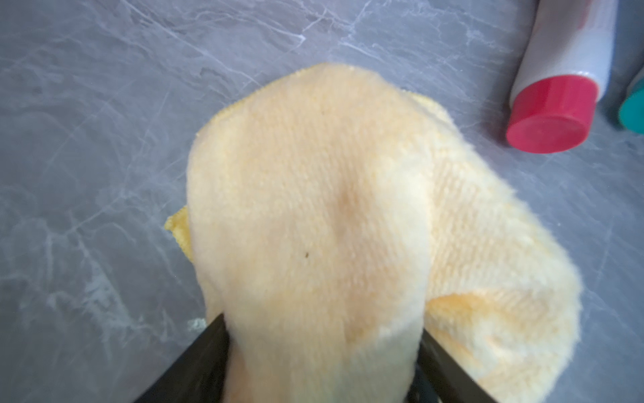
**Question:** Am I to the right of the red cap, meaning I should slide left? Reply YES or NO.
**Answer:** NO

**Question:** Project the fingertip-to-red cap vector onto the approach axis: how long is it? (Unit: mm) No need to be exact. Say it as you would aloud.
**Answer:** Forty millimetres

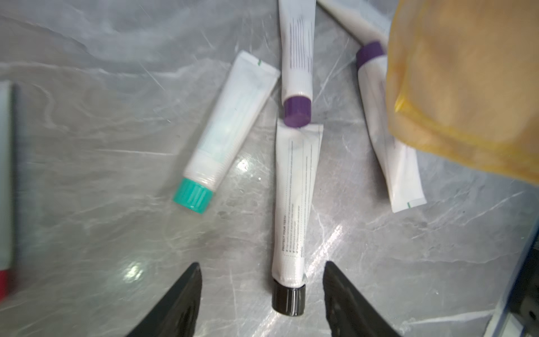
**Question:** Am I to the right of the white toothpaste tube seen at (296, 142), meaning I should slide left? Reply YES or NO.
**Answer:** NO

**Question:** Project the fingertip-to-white toothpaste tube seen at (296, 142) vector onto the approach axis: how long is it? (Unit: mm) No need to be exact. Say it as you would aloud.
**Answer:** One hundred nineteen millimetres

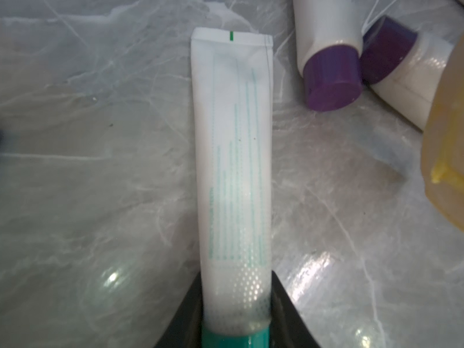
**Question:** Project the fingertip-to-white plastic toothpaste tube seen at (230, 57) vector onto the approach axis: how long is it? (Unit: mm) No need to be exact. Say it as you would aloud.
**Answer:** Sixty-three millimetres

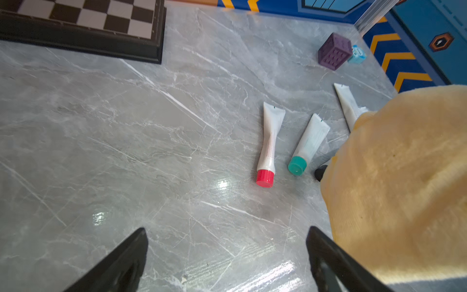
**Question:** Project the fingertip-to-cloth seen at (380, 169) vector onto the approach axis: how long is it? (Unit: mm) No need to be exact. Say it as you would aloud.
**Answer:** Seventy-four millimetres

